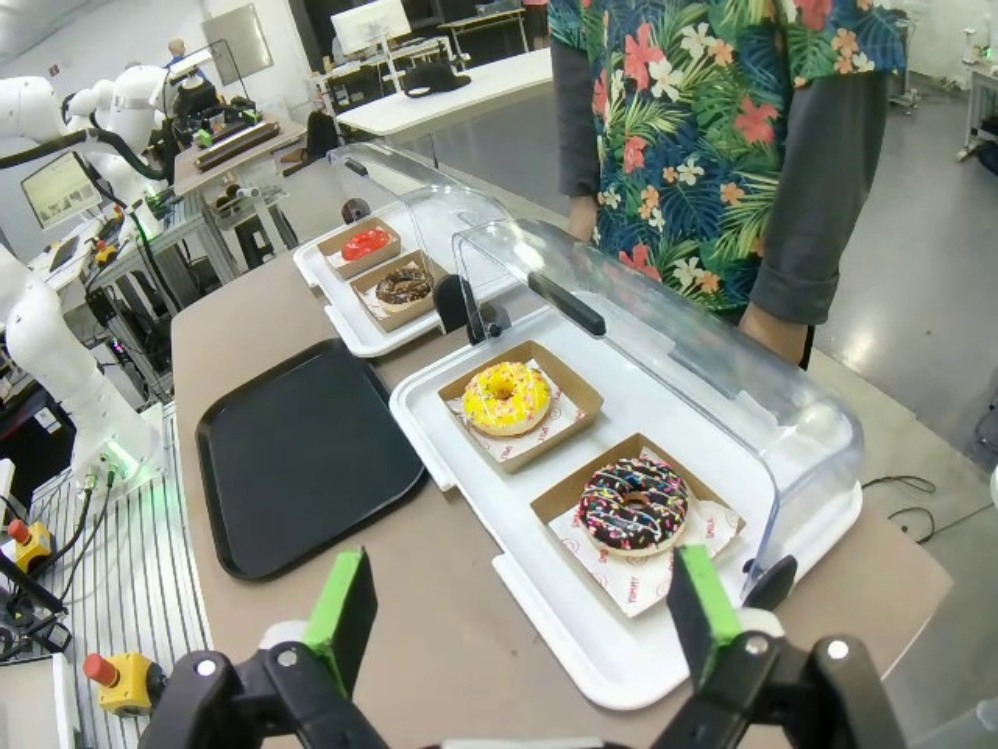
Give me the width of the donut at pixel (x=635, y=500), please. (in centimeters)
Answer: Something like 8.6 cm.
Give me the direct distance from the donut at pixel (x=635, y=500) to the white display tray at pixel (x=626, y=662). (in centimeters)
Answer: Roughly 12.8 cm.
Could you figure out which of the donut at pixel (x=635, y=500) and the black tray at pixel (x=303, y=448) is farther away?
Answer: That's the black tray.
